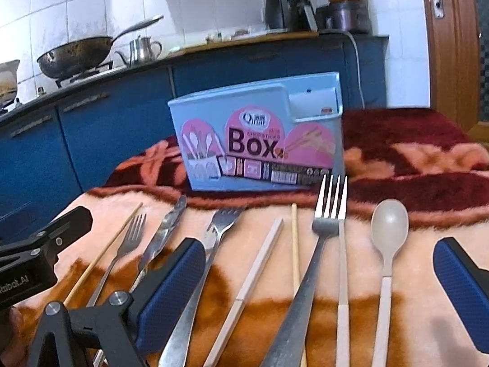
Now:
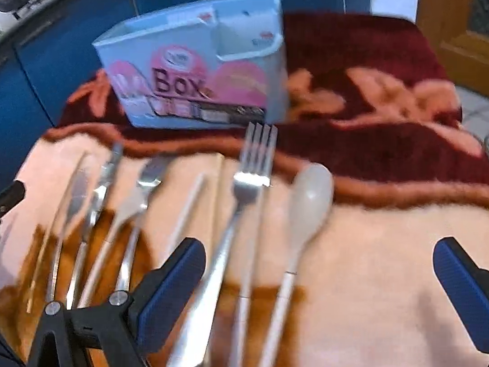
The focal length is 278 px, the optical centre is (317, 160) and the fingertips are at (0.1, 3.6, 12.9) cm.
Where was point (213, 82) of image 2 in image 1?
[286, 143]
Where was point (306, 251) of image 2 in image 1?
[395, 264]
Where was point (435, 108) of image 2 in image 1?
[471, 162]
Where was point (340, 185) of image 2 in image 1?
[411, 217]
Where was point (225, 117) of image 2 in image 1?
[293, 178]
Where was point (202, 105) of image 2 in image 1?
[272, 166]
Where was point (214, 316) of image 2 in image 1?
[308, 330]
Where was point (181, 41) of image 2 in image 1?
[259, 103]
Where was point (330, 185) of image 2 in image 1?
[405, 213]
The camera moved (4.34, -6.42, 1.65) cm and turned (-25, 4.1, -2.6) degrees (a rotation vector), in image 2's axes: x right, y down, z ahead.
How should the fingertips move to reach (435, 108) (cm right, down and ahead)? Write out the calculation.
In image 1: (471, 162)
Lens distortion: too large to triangulate
Estimated depth ≈ 27.2 cm
Right of the camera ≈ 12.5 cm
Down from the camera ≈ -5.6 cm
From the fingertips = (right, down, depth) − fingertips = (12.5, -5.6, 27.2) − (0.1, 3.6, 12.9) = (12.4, -9.2, 14.3) cm
Between the fingers? no
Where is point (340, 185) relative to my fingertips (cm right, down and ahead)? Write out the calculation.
In image 1: (411, 217)
Lens distortion: small
Corrected for the turn = (411, 217) rotated by (25, -4.1, 2.6) degrees = (390, 98)
Parallax in y = 98 − 185 = -87 px
Pixels from centre = 98 − 160 = -62 px
Depth = (focal length × move down − pixels from centre × move ahead) ÷ parallax = (278 × (-6.42) − (-62) × 1.65) ÷ (-87) = (-1784.76 − (-102.3)) ÷ (-87) = -1682.46 ÷ (-87) = 19.3 cm
Right of the camera = (x − centre x) × depth ÷ focal length = (340 − 317) × 19.3 ÷ 278 = 1.6 cm
Down from the camera = (y − centre y) × depth ÷ focal length = (185 − 160) × 19.3 ÷ 278 = 1.7 cm
From the fingertips = (right, down, depth) − fingertips = (1.6, 1.7, 19.3) − (0.1, 3.6, 12.9) = (1.5, -1.9, 6.4) cm
Between the fingers? no
